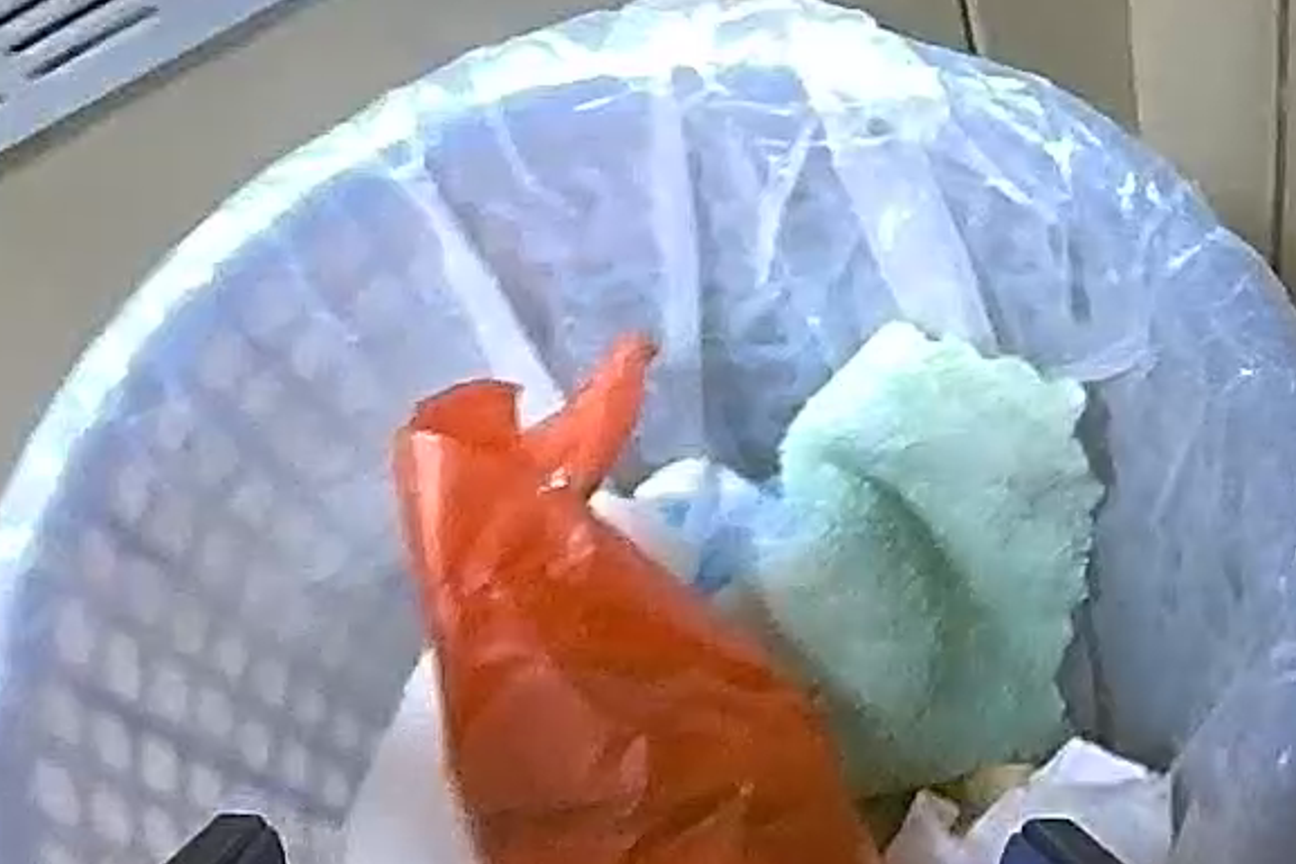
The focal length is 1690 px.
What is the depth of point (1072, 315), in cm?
29.7
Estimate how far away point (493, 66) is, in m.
0.32
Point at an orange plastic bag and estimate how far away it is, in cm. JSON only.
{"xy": [663, 815], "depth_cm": 30.5}
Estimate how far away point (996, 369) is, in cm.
32.1
